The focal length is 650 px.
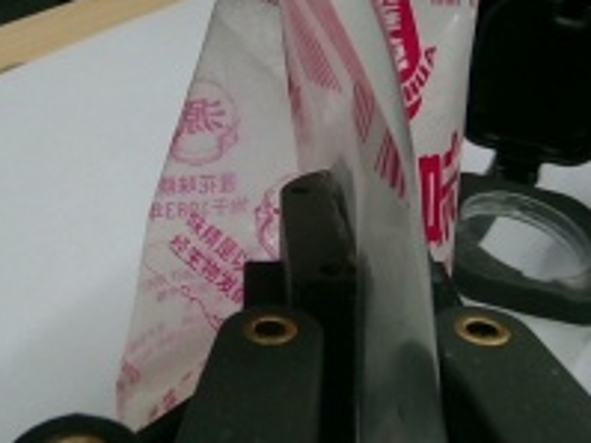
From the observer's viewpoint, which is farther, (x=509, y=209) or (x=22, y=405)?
(x=509, y=209)

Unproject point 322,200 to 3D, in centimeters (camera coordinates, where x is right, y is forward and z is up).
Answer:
(0.4, 10.4, 0.3)

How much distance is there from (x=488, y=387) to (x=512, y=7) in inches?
10.26

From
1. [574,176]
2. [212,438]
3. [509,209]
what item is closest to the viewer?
[212,438]

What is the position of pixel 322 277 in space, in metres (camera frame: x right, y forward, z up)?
(0.003, 0.083, -0.007)

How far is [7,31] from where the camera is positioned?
0.563 m

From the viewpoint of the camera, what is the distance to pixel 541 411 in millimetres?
61

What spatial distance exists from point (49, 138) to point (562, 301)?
324 millimetres

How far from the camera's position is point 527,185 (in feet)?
1.018

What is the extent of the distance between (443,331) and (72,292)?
28.1 centimetres

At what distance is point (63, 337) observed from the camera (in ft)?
0.993

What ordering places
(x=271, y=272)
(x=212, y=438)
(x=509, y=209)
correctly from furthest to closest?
(x=509, y=209) > (x=271, y=272) > (x=212, y=438)

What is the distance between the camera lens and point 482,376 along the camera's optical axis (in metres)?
0.067

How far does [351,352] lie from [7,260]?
0.296m

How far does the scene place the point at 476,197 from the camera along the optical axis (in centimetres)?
29.8

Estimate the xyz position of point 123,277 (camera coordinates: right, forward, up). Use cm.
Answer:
(-9.0, 33.6, -2.9)

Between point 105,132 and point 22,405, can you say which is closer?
point 22,405

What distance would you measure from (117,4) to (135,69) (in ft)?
0.586

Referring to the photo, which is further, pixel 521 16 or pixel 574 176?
pixel 574 176

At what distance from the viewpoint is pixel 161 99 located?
18.73 inches

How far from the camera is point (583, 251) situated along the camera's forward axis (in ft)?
0.929

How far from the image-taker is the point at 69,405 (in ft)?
0.907
